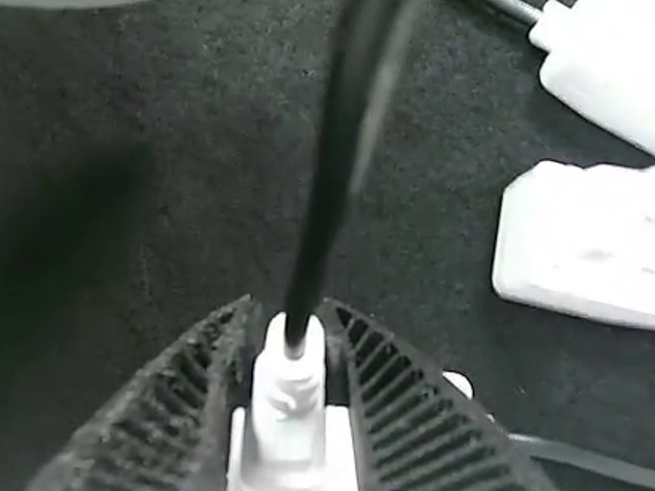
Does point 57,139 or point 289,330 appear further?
point 57,139

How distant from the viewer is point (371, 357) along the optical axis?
0.379 feet

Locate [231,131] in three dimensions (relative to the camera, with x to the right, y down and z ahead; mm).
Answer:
(-23, -27, 163)

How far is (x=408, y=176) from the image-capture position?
16.9cm

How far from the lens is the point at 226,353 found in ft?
0.374

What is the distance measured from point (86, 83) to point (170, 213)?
0.120 ft

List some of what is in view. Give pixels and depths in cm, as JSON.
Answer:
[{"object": "small white plastic two-prong plug", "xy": [291, 443], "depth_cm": 12.2}]

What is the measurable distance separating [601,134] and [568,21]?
31mm

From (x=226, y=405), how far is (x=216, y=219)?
6.1cm

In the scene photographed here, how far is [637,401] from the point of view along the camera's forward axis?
0.167 m

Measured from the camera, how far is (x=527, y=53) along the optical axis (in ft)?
0.599

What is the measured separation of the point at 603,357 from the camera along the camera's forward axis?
0.551 feet

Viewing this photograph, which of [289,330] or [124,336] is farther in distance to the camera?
[124,336]

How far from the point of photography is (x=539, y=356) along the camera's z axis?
16.5 cm

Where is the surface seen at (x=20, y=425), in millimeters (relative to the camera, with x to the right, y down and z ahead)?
(-63, 37, 142)

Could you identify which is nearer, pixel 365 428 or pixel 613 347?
pixel 365 428

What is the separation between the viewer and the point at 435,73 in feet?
0.579
